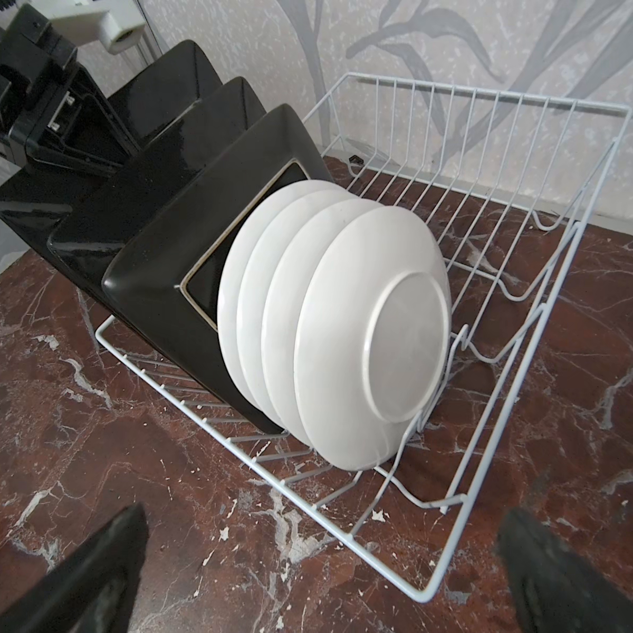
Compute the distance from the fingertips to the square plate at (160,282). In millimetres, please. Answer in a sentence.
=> I estimate 190 mm.
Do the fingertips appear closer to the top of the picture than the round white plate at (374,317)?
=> No.
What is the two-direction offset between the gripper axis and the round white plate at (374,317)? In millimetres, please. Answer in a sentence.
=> It's 41 mm to the right and 20 mm down in the gripper's frame.
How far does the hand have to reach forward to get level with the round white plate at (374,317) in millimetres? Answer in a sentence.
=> That'd be 154 mm.
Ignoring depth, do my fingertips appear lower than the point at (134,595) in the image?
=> No.
